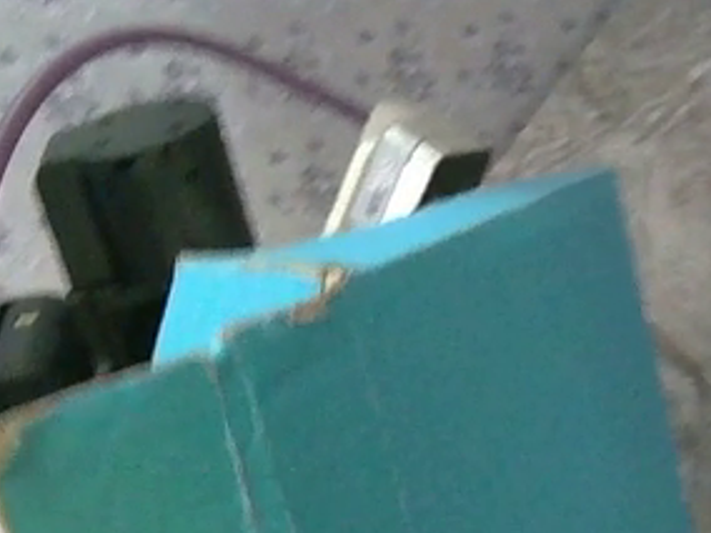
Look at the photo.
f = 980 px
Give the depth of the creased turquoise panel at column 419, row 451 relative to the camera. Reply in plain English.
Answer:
132 mm or so.
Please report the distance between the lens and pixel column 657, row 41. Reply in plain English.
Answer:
The camera is 713 mm from pixel column 657, row 41.
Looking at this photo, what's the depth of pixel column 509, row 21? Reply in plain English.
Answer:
Estimated at 811 mm.
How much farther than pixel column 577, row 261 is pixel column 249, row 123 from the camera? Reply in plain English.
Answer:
Just about 539 mm.
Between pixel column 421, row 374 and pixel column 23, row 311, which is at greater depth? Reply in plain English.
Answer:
Probably pixel column 23, row 311.
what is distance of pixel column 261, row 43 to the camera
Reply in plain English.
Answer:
Estimated at 765 mm.
